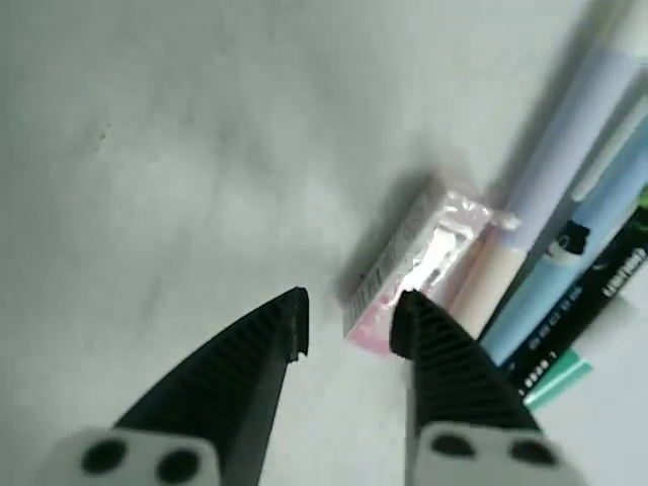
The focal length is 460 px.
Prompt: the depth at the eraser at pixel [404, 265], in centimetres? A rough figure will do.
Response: That's 15 cm.

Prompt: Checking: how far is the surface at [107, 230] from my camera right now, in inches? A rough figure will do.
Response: The camera is 6 in from the surface at [107, 230].

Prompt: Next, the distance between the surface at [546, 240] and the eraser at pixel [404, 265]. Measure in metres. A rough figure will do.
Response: 0.05 m

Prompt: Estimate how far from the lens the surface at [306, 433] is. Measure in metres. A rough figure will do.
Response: 0.20 m.

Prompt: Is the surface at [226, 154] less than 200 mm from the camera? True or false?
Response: True.

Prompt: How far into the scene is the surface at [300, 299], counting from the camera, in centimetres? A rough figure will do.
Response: Somewhere near 13 cm.

